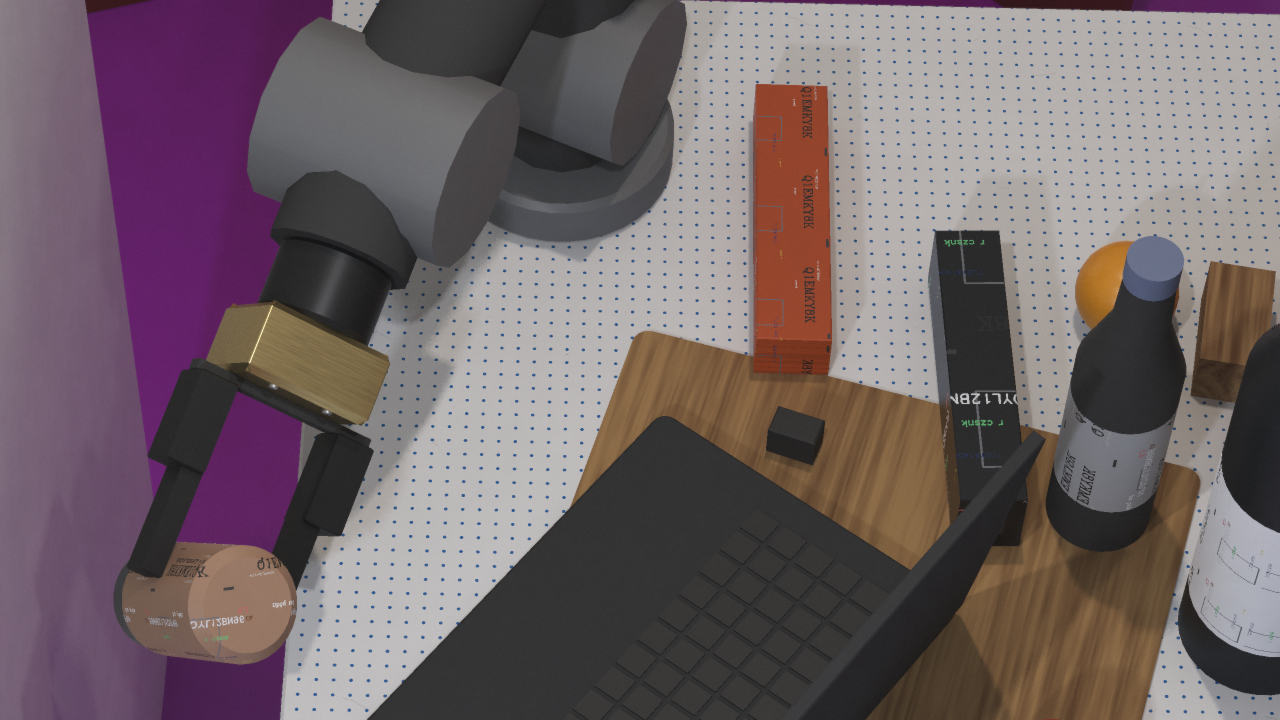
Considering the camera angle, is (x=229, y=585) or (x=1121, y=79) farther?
(x=1121, y=79)

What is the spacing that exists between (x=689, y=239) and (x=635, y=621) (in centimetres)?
28.3

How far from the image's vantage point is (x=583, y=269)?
7.173 feet

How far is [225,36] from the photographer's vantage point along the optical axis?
10.835 ft

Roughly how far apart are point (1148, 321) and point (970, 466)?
169 mm

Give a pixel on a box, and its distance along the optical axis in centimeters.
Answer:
[791, 230], 216.2 centimeters

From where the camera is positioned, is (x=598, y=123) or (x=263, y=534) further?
(x=263, y=534)

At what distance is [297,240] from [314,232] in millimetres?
17

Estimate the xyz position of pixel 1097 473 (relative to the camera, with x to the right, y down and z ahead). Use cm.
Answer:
(25.2, 6.2, 201.6)

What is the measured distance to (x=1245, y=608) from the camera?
1.964 m

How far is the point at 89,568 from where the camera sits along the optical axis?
2.421 metres

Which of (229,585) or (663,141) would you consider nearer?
(229,585)

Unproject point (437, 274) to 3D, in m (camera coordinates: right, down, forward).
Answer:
(-0.120, -0.051, 2.181)

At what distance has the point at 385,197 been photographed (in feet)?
6.376

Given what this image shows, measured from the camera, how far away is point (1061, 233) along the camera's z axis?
7.262 ft

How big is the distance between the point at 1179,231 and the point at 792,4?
291 millimetres

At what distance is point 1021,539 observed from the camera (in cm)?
207.8

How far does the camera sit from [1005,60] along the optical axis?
2.295 metres
